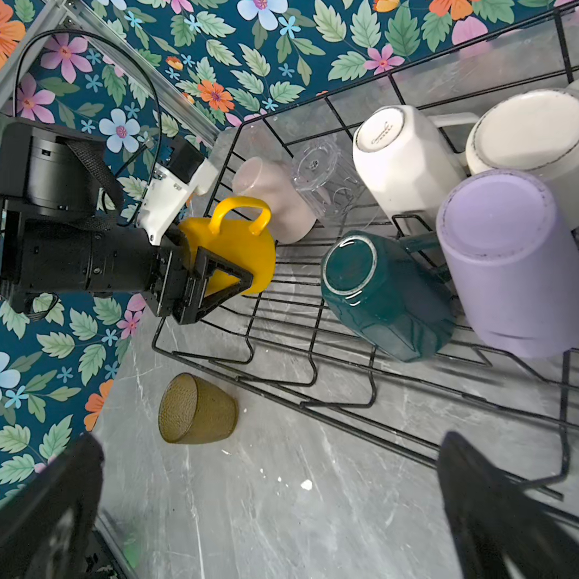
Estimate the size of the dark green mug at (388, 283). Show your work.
Real span ≈ 9.2 cm
Edges: (385, 352), (390, 239)
Span in pixels = √((390 - 385)² + (352 - 239)²) = 113 px
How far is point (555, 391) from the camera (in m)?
0.277
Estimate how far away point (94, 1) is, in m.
0.678
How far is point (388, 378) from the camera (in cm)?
36.6
